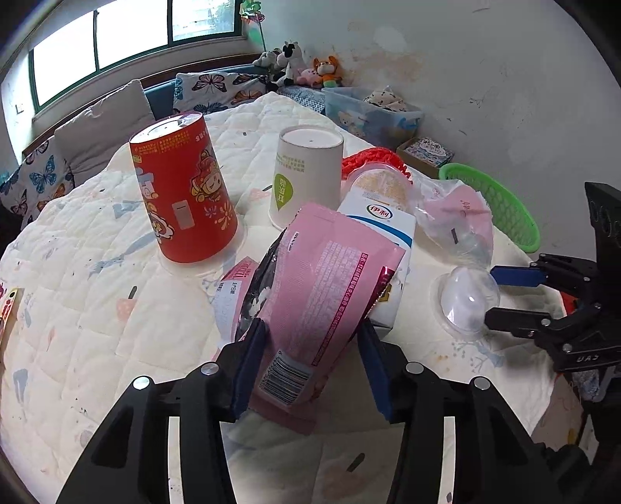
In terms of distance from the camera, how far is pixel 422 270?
0.202m

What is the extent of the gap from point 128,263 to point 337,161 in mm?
215

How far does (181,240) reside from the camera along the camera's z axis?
0.160 metres

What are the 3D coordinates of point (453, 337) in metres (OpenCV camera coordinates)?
(0.115, 0.059, 0.161)

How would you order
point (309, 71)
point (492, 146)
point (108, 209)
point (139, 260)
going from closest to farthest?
point (139, 260), point (108, 209), point (492, 146), point (309, 71)

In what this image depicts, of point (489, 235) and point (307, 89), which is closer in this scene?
point (489, 235)

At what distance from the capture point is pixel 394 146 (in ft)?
2.953

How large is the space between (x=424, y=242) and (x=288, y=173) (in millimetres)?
150

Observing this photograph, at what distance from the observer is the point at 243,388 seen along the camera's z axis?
74 mm

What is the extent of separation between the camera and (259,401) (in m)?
0.120

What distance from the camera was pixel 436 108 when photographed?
816 millimetres

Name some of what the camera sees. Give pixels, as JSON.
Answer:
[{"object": "quilted table", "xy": [97, 310]}, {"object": "milk carton", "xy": [388, 232]}]

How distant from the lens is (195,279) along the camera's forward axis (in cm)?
18.0

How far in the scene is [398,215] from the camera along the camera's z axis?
18.3cm

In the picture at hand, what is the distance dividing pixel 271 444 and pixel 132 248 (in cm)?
21.8

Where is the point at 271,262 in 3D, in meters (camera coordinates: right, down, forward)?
(-0.019, -0.001, 0.117)

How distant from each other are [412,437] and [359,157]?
0.254 meters

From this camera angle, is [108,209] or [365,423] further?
[108,209]
